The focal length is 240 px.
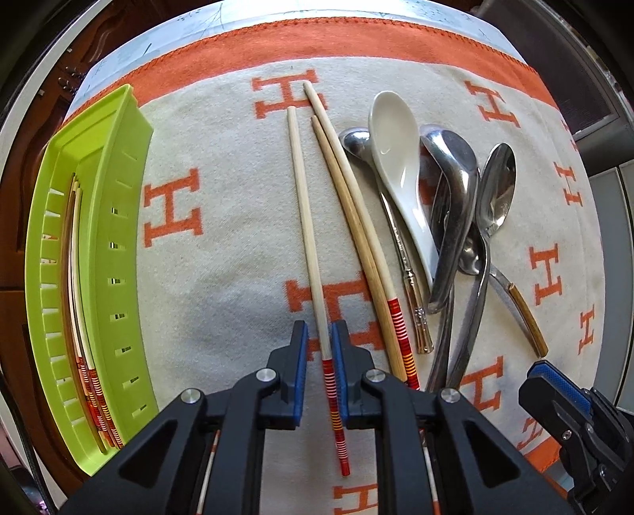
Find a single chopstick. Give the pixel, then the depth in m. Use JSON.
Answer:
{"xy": [313, 254], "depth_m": 0.129}

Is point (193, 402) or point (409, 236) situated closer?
point (193, 402)

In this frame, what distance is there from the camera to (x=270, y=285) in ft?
0.425

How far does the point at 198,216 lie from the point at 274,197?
47 mm

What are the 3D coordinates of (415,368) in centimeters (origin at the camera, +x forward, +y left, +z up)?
(12.3, -5.7, -5.7)

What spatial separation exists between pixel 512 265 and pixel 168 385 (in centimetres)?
24.8

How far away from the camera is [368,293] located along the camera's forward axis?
0.424ft

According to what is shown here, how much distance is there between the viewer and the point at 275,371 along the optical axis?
0.270 ft

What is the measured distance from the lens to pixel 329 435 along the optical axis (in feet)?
0.413

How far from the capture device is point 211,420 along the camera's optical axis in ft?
0.214

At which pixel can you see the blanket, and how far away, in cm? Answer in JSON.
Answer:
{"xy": [222, 277], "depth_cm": 13.0}

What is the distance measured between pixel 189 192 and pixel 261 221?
0.173 feet

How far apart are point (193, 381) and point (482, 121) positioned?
11.10 inches

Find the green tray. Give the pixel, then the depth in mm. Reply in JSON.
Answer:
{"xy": [131, 246], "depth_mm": 124}

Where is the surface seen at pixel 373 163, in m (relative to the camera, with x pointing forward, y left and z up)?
(0.124, -0.032, 0.059)

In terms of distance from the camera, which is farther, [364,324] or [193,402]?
[364,324]

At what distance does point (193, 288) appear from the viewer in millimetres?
130

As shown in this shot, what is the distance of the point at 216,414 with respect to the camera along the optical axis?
0.216 ft

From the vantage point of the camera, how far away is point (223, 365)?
128 millimetres
